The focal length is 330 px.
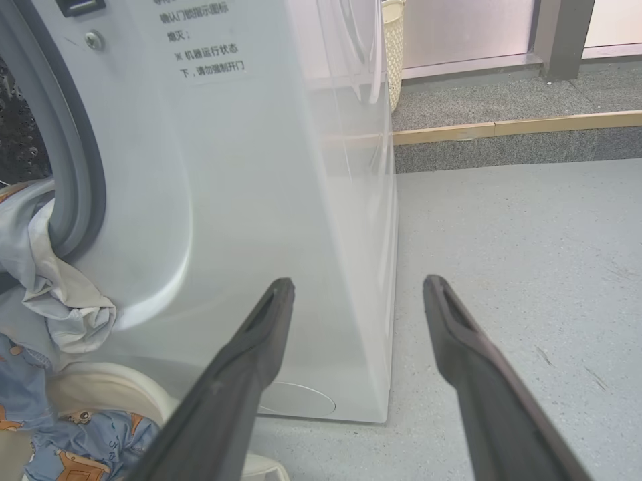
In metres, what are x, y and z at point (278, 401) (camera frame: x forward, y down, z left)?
(0.401, 0.193, 0.051)

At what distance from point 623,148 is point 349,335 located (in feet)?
2.88

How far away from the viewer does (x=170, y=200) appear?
226 millimetres

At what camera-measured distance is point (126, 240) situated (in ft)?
0.89

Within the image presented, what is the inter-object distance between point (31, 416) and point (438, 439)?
17.52 inches

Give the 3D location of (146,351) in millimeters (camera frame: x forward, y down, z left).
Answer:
(357, 114, 179)

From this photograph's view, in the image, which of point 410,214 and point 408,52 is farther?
point 408,52

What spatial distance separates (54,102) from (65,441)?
34.5cm

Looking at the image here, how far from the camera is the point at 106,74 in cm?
17.5

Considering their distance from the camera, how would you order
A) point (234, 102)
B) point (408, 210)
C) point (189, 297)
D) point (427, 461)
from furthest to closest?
point (408, 210), point (427, 461), point (189, 297), point (234, 102)

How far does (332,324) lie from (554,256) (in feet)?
1.73

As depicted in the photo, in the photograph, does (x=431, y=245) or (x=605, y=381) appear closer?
(x=605, y=381)

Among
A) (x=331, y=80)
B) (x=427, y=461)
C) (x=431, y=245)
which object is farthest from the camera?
(x=431, y=245)

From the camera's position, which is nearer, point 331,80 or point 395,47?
point 331,80

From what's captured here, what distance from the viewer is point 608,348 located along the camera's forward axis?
1.411 feet

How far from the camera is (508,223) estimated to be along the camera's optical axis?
659mm

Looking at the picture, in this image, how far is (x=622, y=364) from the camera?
41.0 centimetres

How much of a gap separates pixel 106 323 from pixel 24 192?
128 millimetres

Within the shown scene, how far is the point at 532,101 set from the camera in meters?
0.78

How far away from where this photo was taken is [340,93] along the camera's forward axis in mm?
201

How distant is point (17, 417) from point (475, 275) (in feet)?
2.09

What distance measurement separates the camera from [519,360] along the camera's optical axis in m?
0.45

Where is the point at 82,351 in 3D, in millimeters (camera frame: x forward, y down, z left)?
(303, 96, 206)
